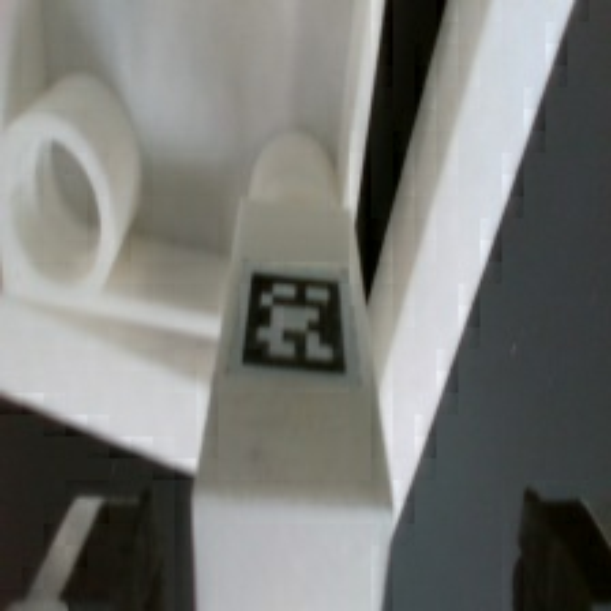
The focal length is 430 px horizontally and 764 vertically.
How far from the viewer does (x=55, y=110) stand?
118 mm

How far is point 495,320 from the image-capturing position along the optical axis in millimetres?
171

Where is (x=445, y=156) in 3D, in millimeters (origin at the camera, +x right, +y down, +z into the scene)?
(39, -23, 123)

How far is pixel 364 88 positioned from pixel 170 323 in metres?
0.071

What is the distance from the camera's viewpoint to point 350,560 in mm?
69

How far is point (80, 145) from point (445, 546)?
0.580 ft

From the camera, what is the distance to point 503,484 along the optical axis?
195 mm

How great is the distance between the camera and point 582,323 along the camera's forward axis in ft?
0.569

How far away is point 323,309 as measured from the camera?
9.2 centimetres

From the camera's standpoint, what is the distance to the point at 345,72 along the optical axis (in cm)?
14.3

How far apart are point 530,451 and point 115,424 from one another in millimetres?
168

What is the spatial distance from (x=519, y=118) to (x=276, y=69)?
7.3 cm

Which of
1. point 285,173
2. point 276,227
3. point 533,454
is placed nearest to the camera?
point 276,227

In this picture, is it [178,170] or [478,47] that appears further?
[178,170]

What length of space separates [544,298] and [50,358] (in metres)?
0.175

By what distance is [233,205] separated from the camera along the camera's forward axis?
0.152 metres

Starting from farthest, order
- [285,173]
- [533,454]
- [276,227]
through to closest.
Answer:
[533,454] → [285,173] → [276,227]

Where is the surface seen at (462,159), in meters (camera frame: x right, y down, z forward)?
(0.043, -0.023, 0.123)

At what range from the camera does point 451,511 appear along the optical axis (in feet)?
0.649

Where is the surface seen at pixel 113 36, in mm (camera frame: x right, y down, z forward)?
(-61, -46, 135)

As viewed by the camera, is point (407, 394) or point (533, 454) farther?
point (533, 454)

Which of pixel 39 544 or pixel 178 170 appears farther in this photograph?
pixel 39 544

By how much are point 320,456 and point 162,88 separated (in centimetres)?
10.1
